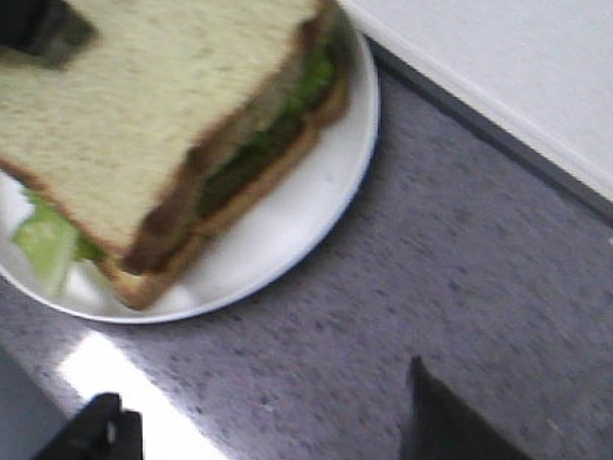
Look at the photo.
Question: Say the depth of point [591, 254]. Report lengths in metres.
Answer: 0.291 metres

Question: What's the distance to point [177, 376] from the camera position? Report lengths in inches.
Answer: 11.4 inches

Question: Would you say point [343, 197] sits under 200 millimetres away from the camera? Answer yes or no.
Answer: No

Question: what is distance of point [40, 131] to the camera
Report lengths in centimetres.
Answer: 26.5 centimetres

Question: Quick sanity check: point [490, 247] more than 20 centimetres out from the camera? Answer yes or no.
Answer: Yes

